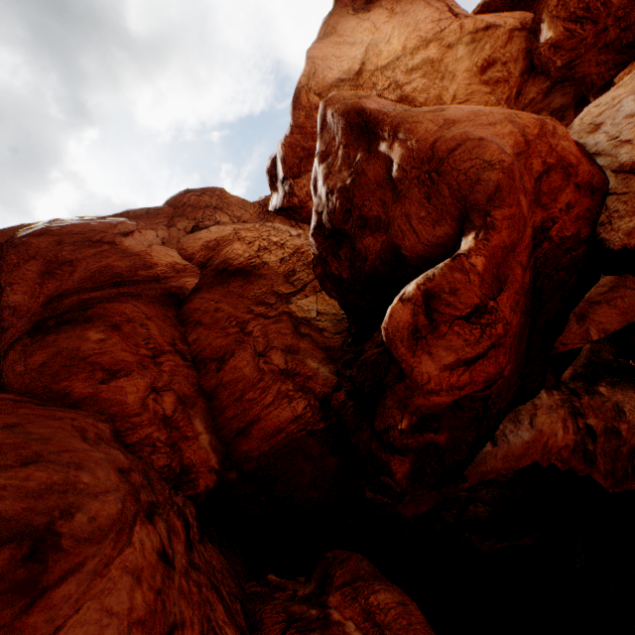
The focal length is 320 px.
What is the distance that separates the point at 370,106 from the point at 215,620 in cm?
1558

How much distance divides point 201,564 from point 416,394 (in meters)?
9.02

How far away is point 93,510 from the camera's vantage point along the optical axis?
801 cm

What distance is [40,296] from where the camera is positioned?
15.4 m

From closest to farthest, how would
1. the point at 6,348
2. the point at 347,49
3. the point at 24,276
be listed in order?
the point at 6,348
the point at 24,276
the point at 347,49

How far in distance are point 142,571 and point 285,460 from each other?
23.3 ft

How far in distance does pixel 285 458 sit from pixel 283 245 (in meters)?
12.4

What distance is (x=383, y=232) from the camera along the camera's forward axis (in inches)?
404

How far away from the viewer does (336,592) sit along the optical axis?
1102 centimetres

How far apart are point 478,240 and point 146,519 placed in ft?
37.5

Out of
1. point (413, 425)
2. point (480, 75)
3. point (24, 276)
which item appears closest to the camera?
point (413, 425)

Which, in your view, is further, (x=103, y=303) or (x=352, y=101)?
(x=103, y=303)

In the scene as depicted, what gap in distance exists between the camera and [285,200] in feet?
91.8

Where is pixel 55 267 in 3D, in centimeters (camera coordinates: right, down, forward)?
(-1337, -255, 1617)

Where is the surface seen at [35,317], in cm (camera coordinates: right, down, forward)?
(-1303, -2, 1466)

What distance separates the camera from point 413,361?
8688 millimetres

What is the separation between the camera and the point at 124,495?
888 cm

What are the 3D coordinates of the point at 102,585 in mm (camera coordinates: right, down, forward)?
(-4702, 5874, 6949)

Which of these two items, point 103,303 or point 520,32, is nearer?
point 103,303

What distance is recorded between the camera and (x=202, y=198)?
27.9 m

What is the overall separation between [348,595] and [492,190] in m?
13.2

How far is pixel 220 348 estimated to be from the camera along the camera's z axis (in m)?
15.0
